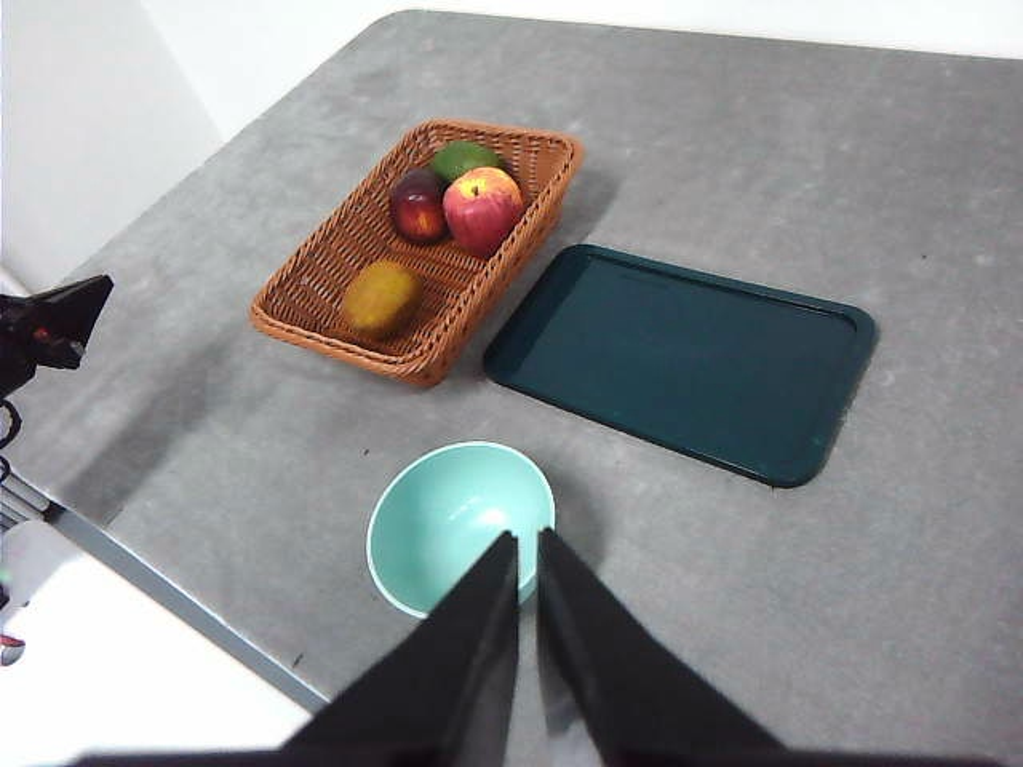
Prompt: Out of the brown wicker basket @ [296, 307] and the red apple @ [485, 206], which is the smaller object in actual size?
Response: The red apple

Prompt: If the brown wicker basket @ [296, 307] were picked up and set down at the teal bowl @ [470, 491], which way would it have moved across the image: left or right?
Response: Right

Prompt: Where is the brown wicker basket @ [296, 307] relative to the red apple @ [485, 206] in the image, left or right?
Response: Left

